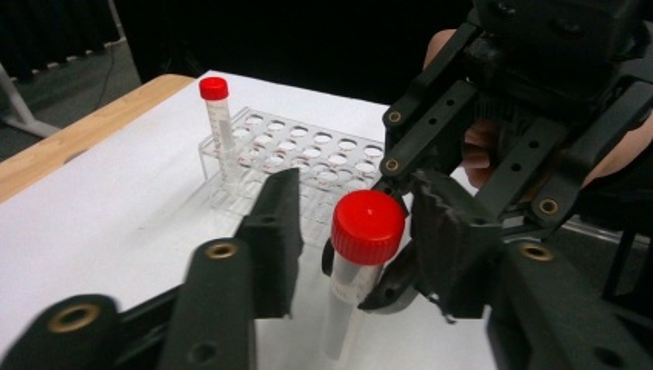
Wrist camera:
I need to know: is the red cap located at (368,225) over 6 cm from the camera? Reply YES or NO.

YES

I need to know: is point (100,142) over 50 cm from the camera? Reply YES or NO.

NO

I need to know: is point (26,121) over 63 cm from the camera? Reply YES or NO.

YES

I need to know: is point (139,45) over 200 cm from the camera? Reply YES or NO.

NO

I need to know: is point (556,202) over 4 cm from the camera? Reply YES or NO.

YES

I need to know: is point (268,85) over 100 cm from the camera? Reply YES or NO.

NO

